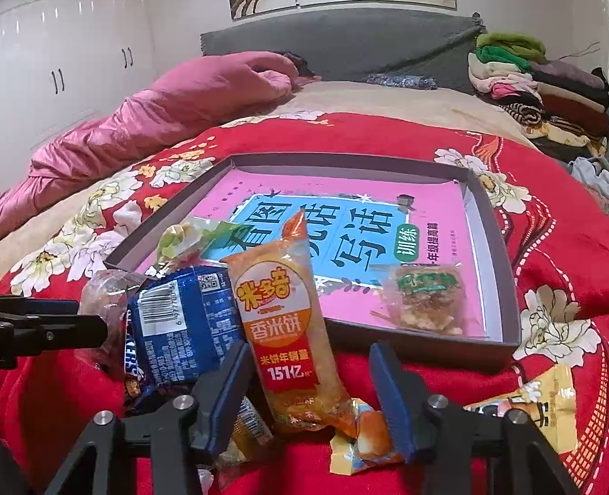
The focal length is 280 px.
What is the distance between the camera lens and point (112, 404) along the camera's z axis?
0.130 metres

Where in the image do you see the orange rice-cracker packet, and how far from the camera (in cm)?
(290, 334), 11.2 cm

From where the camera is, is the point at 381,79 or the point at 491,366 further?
the point at 381,79

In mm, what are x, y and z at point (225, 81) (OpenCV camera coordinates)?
(-230, -490, 705)

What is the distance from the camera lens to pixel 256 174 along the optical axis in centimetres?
35.4

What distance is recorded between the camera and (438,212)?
0.802 feet

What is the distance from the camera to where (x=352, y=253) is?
0.214m

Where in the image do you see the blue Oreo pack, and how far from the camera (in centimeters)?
(182, 325), 11.8 centimeters

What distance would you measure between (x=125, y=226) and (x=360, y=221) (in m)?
0.285

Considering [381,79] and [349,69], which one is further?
[349,69]

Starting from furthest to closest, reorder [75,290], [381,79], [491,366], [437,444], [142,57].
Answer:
[142,57], [381,79], [75,290], [491,366], [437,444]

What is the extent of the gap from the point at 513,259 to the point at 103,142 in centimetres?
83.1

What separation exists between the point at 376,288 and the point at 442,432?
130 millimetres

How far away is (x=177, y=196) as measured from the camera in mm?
284

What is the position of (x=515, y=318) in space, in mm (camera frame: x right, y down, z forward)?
(112, 35, 116)

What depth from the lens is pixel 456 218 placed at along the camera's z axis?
23.2 centimetres

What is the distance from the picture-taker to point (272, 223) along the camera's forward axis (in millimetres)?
261

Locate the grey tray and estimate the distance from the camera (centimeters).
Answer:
[498,246], 16.9 centimeters

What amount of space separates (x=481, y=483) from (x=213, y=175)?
1.229ft

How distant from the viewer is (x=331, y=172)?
0.325 m
